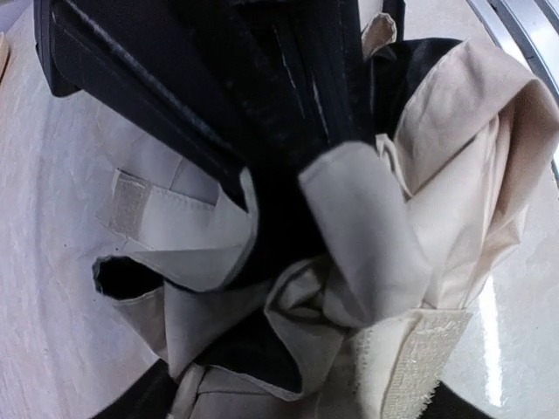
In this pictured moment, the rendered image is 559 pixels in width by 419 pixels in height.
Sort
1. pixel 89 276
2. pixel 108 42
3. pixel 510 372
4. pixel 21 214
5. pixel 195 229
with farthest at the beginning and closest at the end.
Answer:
pixel 21 214, pixel 89 276, pixel 195 229, pixel 510 372, pixel 108 42

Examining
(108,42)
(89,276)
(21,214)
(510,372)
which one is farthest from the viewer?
(21,214)

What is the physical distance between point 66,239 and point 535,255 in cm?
23.7

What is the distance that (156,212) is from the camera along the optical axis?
0.136 metres

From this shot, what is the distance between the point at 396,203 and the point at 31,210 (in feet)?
0.824

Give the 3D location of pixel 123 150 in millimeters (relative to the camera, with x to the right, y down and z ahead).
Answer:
(-85, -32, 151)

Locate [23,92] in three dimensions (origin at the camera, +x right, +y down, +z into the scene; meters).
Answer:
(-0.278, -0.127, 0.234)

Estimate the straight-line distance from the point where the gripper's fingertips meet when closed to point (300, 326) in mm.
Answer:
49

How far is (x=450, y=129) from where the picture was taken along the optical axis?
56 mm

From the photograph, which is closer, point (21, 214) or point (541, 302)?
point (541, 302)

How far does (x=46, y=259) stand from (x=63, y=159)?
70 millimetres

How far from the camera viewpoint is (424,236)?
0.052 metres

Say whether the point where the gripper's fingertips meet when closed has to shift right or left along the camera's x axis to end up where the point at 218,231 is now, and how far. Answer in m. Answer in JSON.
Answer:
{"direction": "left", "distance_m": 0.026}

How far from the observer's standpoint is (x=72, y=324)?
150 mm

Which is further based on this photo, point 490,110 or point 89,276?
point 89,276

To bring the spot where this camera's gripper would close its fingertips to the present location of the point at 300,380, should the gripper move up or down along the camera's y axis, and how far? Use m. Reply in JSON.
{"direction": "up", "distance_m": 0.018}

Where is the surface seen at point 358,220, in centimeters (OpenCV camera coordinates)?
(1.2, 0.2, 4.8)

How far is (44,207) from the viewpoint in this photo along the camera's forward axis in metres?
0.176

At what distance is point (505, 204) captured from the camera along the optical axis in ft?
0.203

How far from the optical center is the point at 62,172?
6.77 inches

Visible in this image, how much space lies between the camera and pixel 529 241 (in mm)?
83

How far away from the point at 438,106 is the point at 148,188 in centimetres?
12.8

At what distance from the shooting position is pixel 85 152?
165 millimetres

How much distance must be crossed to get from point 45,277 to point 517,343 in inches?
10.19

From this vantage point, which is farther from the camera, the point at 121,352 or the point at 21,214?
the point at 21,214

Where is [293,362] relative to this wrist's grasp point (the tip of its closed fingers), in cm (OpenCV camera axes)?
(0.1, -2.1, -3.9)

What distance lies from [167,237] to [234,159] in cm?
9.4
